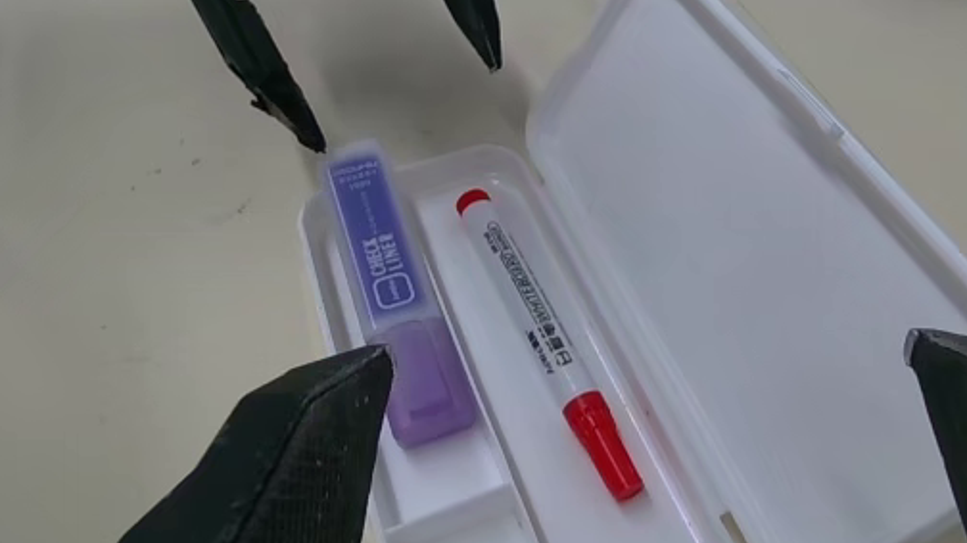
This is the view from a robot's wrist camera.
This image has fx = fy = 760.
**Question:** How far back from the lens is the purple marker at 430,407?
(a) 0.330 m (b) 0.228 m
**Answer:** (b) 0.228 m

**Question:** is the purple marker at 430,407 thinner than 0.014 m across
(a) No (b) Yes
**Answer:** (a) No

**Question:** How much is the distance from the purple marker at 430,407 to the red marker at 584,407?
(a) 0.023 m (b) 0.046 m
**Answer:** (b) 0.046 m

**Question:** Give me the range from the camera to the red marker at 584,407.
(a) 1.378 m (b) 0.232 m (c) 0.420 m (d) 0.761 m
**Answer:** (b) 0.232 m

